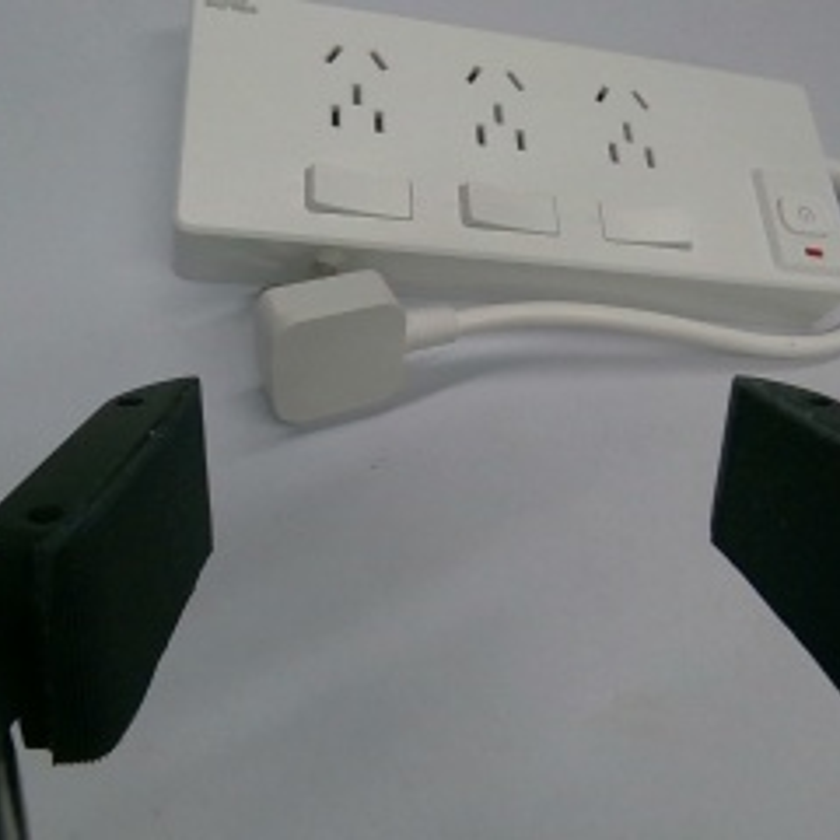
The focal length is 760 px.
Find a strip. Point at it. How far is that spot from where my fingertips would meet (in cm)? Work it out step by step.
Where the fingertips would meet: pixel (482, 463), depth ≈ 11.2 cm
Strip: pixel (495, 166), depth ≈ 22.3 cm
Forward = object depth − fingertip depth = 22.3 − 11.2 = 11.1 cm
Right of the fingertips ≈ 1.4 cm
Down from the fingertips ≈ -8.1 cm
Total distance = √(forward² + right² + down²) = √(11.1² + 1.4² + (-8.1)²) = 13.8 cm
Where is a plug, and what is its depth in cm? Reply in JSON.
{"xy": [330, 344], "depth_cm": 18.6}
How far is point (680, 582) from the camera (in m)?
0.21
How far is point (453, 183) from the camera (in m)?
0.22
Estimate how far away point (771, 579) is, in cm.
9.5
